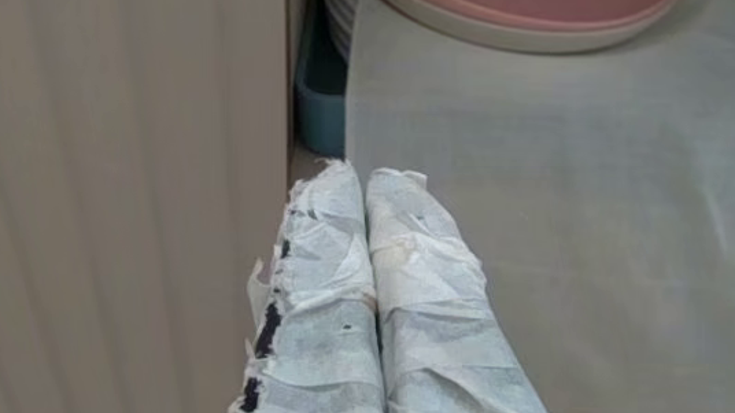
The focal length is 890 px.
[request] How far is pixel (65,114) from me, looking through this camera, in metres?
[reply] 0.463 metres
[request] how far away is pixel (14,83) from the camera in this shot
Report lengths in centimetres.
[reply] 45.0 centimetres
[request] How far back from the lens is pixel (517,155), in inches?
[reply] 19.8 inches
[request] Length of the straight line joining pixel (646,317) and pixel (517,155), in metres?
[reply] 0.137 metres
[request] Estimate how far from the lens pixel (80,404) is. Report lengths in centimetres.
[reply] 64.1 centimetres
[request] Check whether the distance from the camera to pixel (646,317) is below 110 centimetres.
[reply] yes
